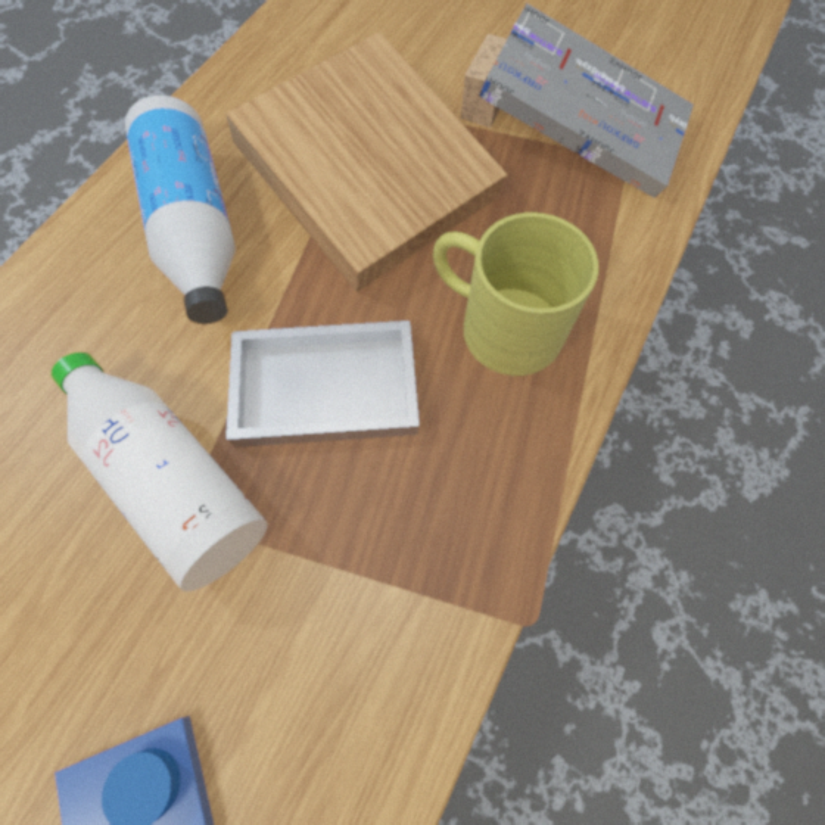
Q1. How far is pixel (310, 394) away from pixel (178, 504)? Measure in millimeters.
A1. 131 millimetres

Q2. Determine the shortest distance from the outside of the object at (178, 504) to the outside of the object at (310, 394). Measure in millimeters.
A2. 17 millimetres

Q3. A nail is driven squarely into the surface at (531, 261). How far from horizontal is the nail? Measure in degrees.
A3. 0°

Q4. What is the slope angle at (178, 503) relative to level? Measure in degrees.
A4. 4°

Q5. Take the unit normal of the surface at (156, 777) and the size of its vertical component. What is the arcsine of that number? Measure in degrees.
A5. 90°

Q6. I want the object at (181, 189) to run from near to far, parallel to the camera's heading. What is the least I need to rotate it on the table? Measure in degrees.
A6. 19°

